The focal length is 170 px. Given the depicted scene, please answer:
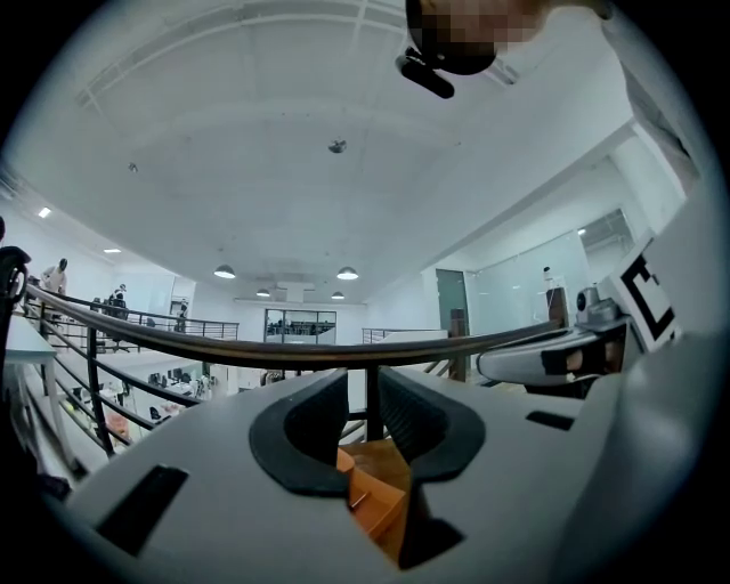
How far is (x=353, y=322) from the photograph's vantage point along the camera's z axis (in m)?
6.893

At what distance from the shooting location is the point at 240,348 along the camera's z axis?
17.40 inches

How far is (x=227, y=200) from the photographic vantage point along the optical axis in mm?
2594

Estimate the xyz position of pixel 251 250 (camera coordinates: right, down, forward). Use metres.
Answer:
(-3.216, -1.069, 4.323)

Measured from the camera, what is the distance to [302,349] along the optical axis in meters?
0.492

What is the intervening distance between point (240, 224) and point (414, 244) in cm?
387.7

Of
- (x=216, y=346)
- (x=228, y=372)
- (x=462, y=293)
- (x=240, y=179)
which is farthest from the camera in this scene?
(x=228, y=372)

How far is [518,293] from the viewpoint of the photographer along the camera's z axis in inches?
110.15

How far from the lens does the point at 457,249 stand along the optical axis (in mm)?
2353

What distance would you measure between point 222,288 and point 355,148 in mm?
6286

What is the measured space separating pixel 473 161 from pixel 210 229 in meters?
5.324

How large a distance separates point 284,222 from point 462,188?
11.435 feet

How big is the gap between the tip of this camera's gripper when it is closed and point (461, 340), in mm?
645

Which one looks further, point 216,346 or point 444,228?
point 444,228

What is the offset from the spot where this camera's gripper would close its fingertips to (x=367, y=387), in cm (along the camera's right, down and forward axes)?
(0.3, 25.8, 38.2)

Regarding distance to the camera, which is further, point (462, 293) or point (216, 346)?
point (462, 293)

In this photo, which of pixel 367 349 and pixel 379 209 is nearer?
pixel 367 349

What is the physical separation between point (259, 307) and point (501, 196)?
7385mm

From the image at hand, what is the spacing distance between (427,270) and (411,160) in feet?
7.199

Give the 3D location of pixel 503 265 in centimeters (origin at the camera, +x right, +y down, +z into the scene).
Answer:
(306.4, -49.9, 316.0)

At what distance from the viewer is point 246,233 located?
3.633 m

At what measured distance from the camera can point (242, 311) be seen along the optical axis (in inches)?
227.64

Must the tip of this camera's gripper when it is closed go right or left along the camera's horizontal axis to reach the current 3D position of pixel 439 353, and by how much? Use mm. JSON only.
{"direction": "right", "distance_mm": 266}

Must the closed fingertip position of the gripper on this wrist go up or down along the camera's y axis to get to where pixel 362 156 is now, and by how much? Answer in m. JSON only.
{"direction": "up", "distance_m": 2.002}

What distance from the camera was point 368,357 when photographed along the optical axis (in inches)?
20.16

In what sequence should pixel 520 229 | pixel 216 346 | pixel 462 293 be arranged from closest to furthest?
pixel 216 346 → pixel 520 229 → pixel 462 293

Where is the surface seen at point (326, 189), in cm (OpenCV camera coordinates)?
(-67.1, -175.0, 278.3)
